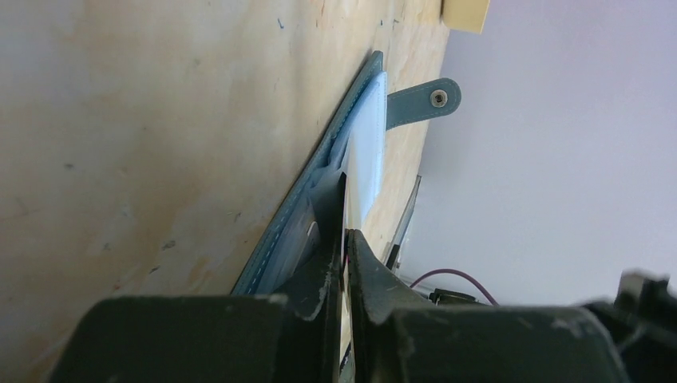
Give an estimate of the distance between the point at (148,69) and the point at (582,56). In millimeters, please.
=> 646 mm
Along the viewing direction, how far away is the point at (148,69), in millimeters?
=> 51 mm
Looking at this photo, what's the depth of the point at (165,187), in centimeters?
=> 6.1 cm
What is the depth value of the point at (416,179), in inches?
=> 25.5 in
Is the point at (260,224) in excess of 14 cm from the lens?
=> no
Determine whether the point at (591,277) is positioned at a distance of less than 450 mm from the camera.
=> no
